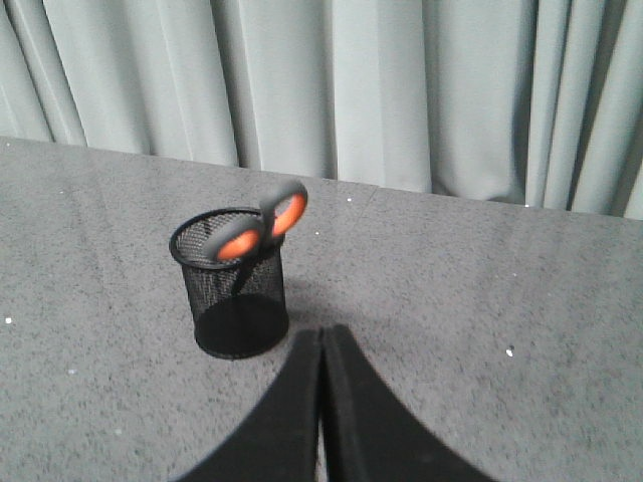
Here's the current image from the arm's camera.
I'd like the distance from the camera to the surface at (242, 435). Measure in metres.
It's roughly 0.071 metres from the lens.

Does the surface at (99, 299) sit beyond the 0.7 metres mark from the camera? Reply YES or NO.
NO

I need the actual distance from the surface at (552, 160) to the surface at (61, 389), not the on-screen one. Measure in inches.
I'd say 21.5 inches.

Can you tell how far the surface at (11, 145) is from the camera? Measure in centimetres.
Roughly 81.3 centimetres from the viewpoint.

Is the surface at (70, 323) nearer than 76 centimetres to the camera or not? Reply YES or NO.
YES

